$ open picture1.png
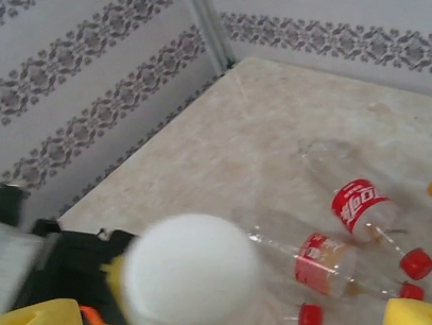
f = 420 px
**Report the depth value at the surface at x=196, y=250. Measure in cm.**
11.8 cm

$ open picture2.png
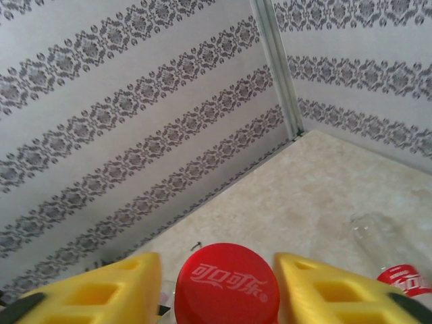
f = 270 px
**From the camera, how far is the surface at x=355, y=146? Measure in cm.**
70.0 cm

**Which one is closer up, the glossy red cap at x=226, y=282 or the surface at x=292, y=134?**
the glossy red cap at x=226, y=282

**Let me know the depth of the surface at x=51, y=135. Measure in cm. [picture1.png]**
78.4 cm

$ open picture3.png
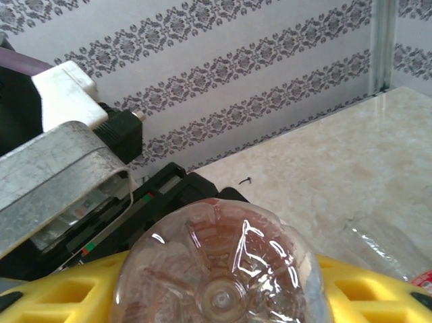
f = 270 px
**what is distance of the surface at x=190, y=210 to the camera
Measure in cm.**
8.0 cm

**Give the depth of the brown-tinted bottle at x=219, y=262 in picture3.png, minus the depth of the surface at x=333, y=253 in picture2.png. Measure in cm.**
-43.7 cm

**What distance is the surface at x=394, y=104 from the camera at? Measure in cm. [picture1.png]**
65.5 cm

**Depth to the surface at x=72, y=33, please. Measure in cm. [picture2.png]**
53.2 cm

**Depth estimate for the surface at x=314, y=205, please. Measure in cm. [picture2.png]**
61.2 cm

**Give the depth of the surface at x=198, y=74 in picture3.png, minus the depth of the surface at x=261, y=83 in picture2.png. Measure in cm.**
-13.0 cm

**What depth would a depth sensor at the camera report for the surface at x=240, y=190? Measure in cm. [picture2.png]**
74.9 cm

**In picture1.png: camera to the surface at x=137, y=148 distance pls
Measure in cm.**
91.8 cm

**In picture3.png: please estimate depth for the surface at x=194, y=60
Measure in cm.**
62.8 cm

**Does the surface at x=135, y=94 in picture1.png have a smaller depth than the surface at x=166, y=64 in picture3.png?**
nope

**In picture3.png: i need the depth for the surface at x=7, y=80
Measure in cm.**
12.1 cm

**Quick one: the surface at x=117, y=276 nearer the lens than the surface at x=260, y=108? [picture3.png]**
yep

